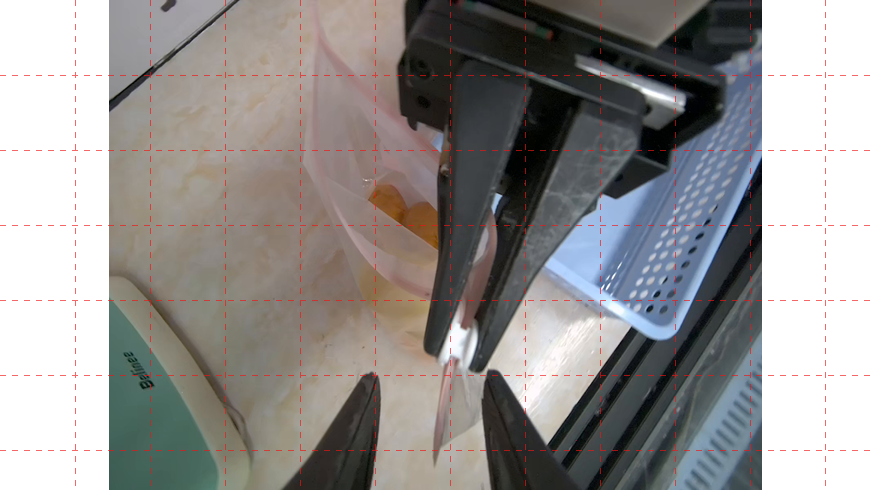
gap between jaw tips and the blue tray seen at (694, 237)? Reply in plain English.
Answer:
Distance from the claw tips to the blue tray seen at (694, 237) is estimated at 28.9 centimeters.
